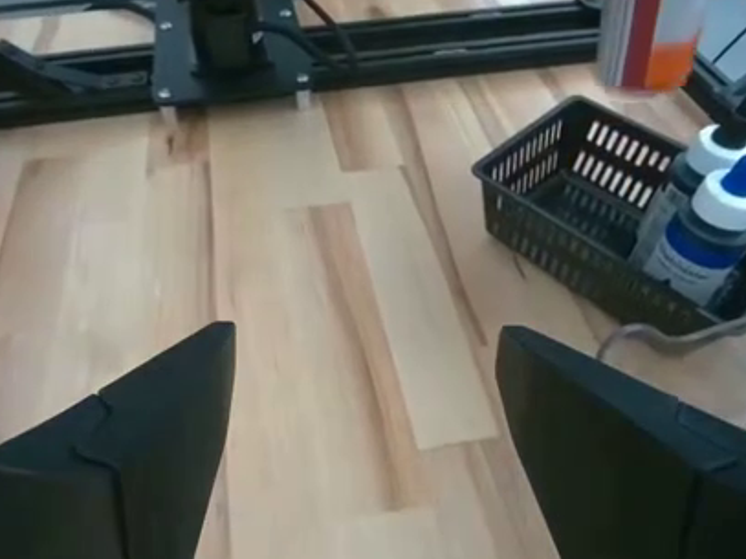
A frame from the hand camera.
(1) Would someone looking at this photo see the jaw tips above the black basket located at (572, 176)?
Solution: no
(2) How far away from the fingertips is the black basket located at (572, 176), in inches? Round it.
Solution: 13 inches
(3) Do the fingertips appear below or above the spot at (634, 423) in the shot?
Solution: above
